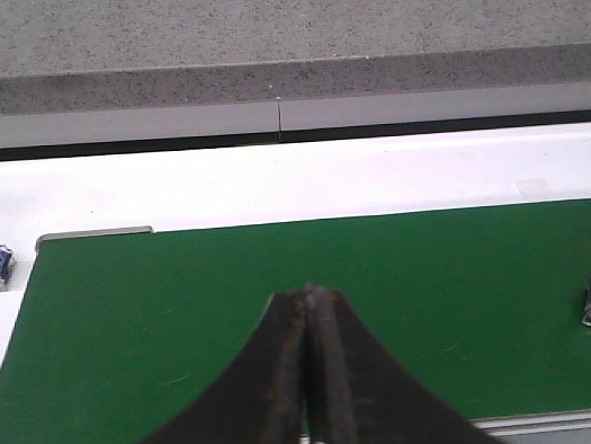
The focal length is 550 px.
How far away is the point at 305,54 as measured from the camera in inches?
18.96

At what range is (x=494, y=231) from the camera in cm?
37.8

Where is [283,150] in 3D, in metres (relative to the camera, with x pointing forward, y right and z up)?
(0.541, -0.012, 0.070)

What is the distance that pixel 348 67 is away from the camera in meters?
0.48

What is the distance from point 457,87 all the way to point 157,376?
368 millimetres

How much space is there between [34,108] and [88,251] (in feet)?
0.64

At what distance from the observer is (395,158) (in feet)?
1.73

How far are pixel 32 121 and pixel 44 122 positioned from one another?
0.42 inches

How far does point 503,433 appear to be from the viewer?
29.5 centimetres

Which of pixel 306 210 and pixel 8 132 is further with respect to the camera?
pixel 8 132

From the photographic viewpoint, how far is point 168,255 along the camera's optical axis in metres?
0.37

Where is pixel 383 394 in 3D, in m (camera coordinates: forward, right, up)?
(0.073, 0.011, -0.022)

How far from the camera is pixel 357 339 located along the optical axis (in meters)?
0.09

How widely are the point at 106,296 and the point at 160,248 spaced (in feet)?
0.15

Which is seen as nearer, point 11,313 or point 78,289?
point 78,289

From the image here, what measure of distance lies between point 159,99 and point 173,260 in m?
0.19

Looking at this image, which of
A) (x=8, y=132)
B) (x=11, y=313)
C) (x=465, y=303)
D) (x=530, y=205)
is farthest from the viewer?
(x=8, y=132)

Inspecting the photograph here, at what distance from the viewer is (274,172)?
1.704ft

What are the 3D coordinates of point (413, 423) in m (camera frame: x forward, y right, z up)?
(0.066, 0.014, -0.024)

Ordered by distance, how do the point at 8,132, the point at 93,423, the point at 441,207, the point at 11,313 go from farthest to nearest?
the point at 8,132 → the point at 441,207 → the point at 11,313 → the point at 93,423

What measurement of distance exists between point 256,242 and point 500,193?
244 mm

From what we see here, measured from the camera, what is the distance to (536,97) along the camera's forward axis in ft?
1.75
